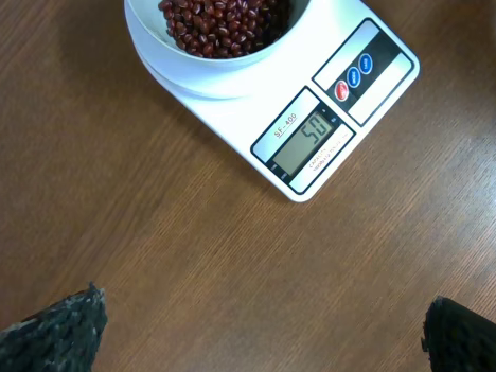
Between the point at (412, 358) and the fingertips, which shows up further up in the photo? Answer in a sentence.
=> The fingertips are further up in the photo.
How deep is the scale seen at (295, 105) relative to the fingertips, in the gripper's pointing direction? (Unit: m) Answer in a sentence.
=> Measured along the approach axis, the fingertips are short of the scale by 0.200 meters.
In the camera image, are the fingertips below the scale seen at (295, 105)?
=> Yes.
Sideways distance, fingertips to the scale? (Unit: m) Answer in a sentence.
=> The left/right displacement of the scale relative to the tool tip is 0.019 meters right.
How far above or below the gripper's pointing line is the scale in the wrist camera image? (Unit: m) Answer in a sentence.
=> In the eye-in-hand camera, the up/down gap between the gripper's aim and the scale is 0.014 meters up.
